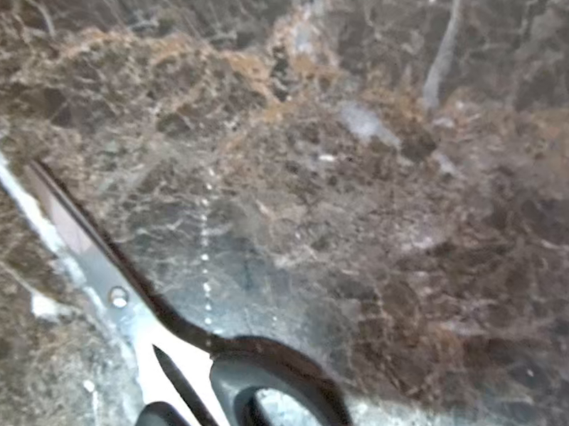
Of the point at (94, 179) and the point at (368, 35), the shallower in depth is the point at (368, 35).
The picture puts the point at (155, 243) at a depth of 12.7 centimeters.
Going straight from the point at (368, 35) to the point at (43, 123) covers 8.5 centimeters.
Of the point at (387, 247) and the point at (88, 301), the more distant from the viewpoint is the point at (88, 301).
